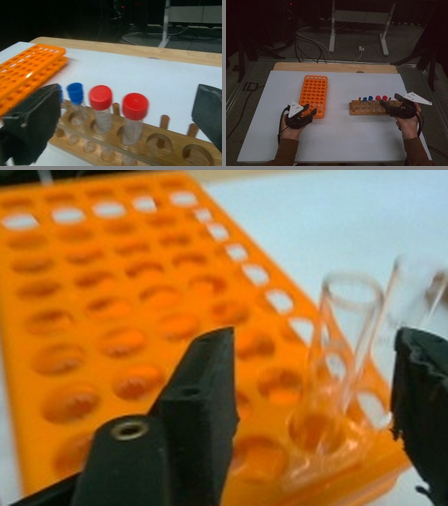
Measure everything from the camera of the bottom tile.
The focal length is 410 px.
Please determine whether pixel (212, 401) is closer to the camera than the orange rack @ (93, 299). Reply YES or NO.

YES

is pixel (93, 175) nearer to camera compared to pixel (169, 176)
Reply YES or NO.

NO

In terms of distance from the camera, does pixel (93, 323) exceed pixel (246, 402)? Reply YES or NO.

YES

